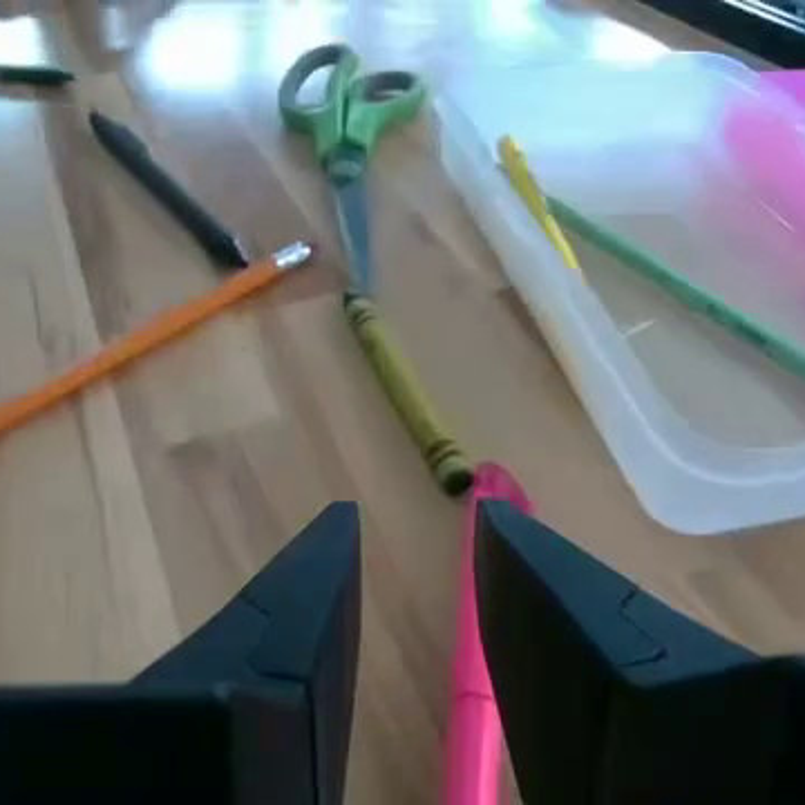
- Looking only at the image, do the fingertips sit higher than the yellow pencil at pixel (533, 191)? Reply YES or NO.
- NO.
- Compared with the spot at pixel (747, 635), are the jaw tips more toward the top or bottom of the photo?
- Top.
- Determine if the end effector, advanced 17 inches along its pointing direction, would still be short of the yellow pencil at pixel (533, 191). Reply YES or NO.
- NO.
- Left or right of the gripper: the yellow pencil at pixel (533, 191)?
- Right.
